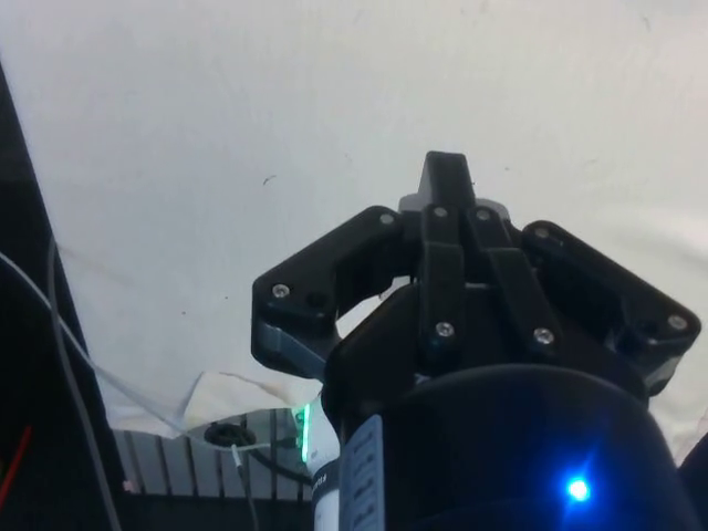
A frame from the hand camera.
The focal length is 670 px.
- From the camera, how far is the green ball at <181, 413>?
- No green ball visible.
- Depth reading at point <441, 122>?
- 23.6 in.
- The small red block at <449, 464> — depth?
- Not in view.
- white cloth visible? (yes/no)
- Yes.
